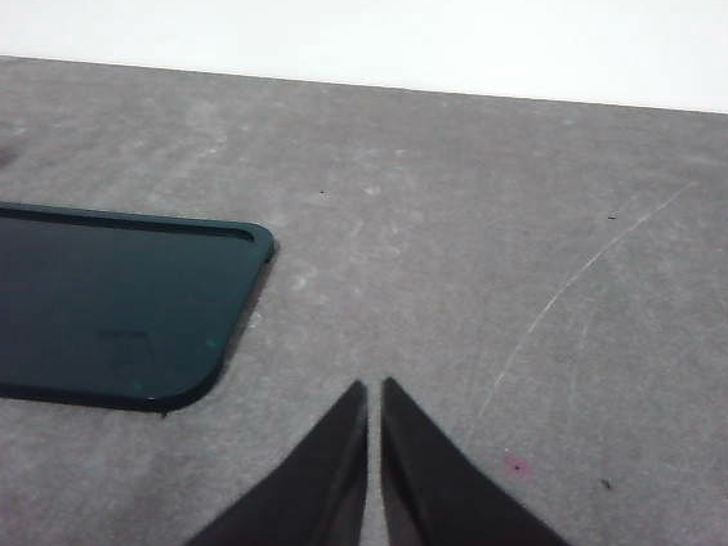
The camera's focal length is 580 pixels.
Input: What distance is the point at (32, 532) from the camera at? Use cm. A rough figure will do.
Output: 22
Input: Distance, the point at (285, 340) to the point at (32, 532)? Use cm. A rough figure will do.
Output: 14
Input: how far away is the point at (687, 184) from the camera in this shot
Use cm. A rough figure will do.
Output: 50
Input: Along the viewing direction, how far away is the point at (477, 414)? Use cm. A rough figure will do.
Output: 27
